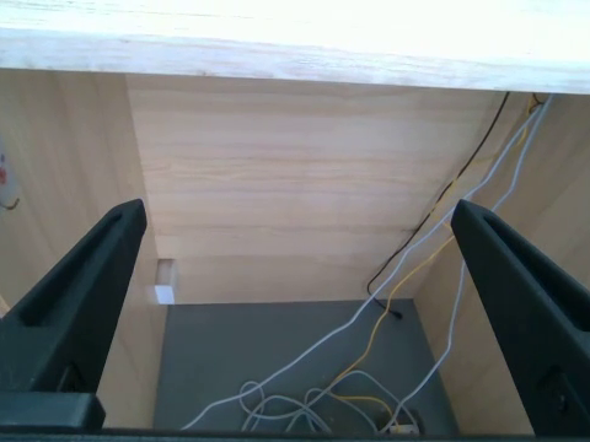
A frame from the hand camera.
The z-distance from the camera to the counter at pixel (273, 36) is 0.194m.
The depth of the point at (375, 237) is 0.951m.
Relative to the camera, the point at (514, 20) sits at a depth of 0.227m.
The distance separating the point at (128, 119) and the counter at pixel (273, 36) is roughly 0.484m.
The z-distance from the camera to the point at (128, 119) is 0.606m.
Taking depth into account, the point at (85, 166) and the point at (553, 60) are 0.428m apart.
